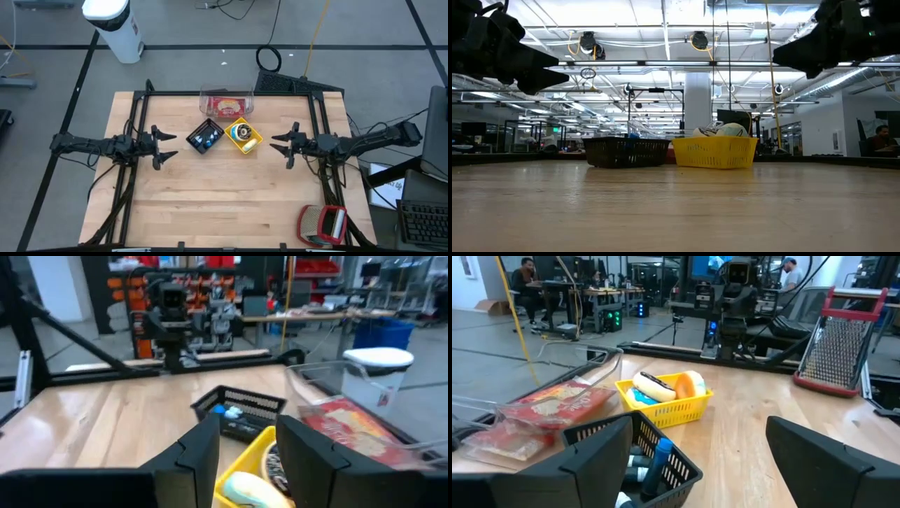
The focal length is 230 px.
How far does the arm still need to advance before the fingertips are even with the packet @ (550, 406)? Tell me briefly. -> Something like 22.6 centimetres.
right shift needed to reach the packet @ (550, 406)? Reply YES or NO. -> NO
